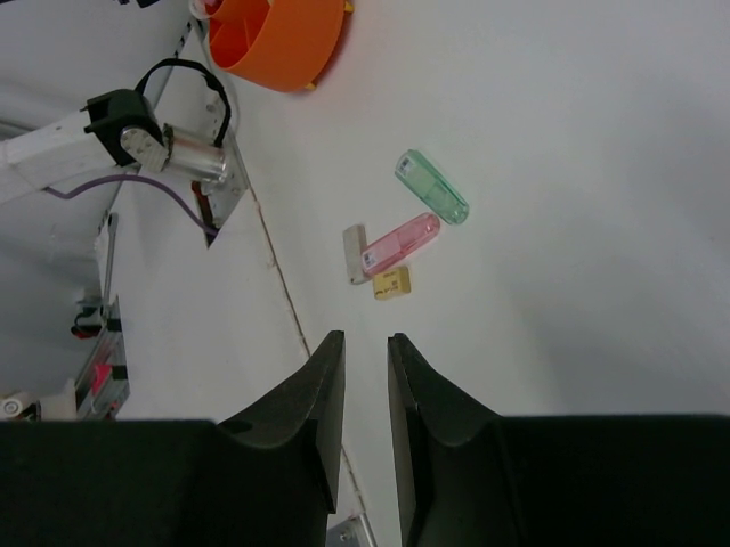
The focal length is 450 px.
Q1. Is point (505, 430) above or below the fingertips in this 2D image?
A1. below

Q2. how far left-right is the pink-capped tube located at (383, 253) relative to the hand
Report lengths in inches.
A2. 0.5 inches right

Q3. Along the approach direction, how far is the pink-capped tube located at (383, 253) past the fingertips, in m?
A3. roughly 0.195 meters

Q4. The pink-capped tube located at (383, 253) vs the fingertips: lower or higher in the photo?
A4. higher

